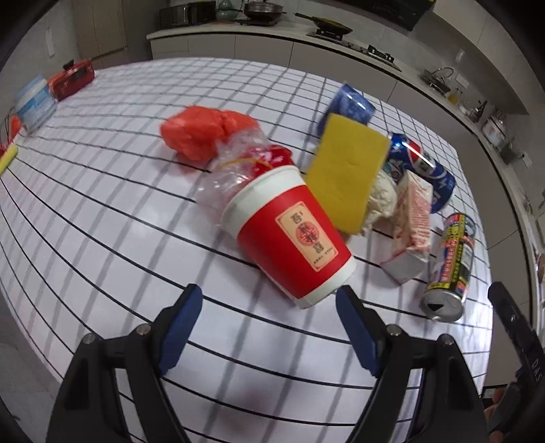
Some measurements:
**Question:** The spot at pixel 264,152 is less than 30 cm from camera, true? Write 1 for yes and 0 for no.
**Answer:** 1

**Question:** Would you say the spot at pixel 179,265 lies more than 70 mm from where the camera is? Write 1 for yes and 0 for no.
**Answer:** 1

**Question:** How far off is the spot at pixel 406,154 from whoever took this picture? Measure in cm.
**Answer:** approx. 18.4 cm

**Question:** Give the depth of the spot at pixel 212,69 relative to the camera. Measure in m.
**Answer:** approx. 0.342 m

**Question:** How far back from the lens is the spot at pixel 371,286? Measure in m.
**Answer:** approx. 0.170 m

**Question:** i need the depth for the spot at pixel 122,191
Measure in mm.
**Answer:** approx. 186 mm

